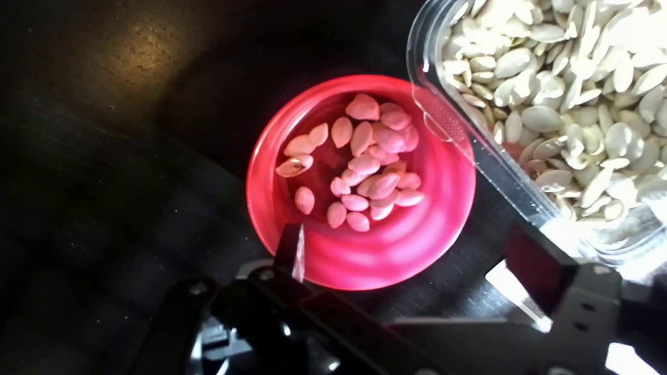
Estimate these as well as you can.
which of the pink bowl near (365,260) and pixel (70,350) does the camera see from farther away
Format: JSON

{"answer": "pixel (70,350)"}

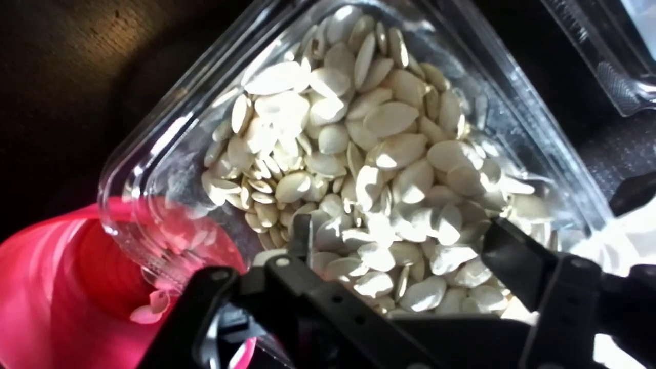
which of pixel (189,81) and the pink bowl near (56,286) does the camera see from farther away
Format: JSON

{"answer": "pink bowl near (56,286)"}

